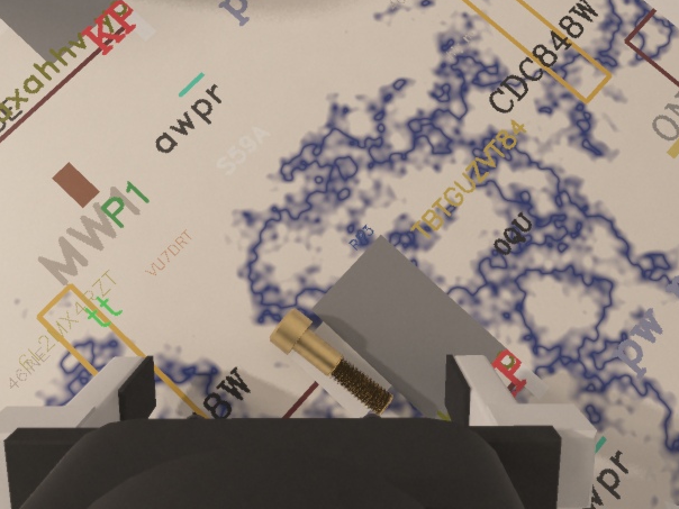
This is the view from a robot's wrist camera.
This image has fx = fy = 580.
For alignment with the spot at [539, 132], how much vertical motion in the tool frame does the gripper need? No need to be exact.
up by 7cm
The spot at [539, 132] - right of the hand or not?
yep
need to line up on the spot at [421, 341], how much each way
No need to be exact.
right by 4cm, up by 1cm
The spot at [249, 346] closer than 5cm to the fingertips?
yep
